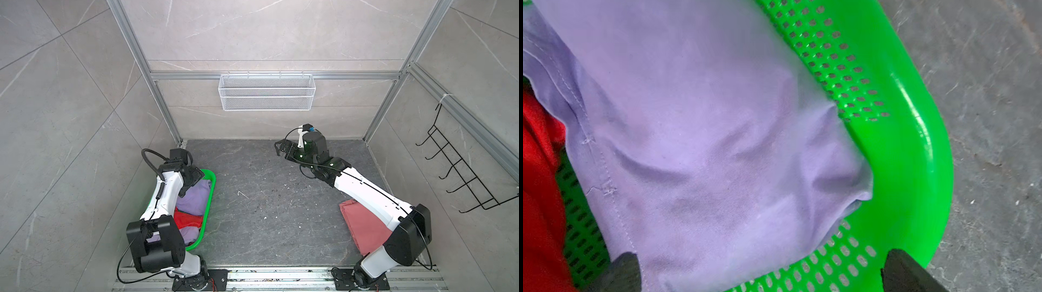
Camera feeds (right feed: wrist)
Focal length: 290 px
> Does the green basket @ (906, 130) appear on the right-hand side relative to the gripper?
Yes
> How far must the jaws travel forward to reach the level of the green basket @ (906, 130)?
7.1 centimeters forward.
